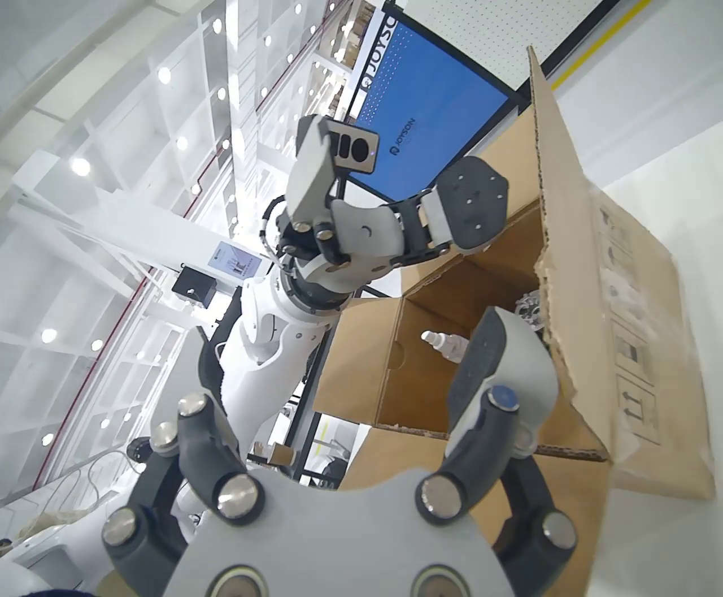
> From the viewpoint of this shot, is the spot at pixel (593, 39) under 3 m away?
Yep
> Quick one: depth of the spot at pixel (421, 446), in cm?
It's roughly 28.5 cm from the lens.
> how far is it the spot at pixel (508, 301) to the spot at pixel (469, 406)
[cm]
I'd say 40.9 cm.
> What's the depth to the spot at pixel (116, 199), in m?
I'd estimate 3.283 m.
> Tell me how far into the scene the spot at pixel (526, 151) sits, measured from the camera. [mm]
It's about 283 mm away.
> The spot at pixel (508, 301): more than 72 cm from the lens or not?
Nope
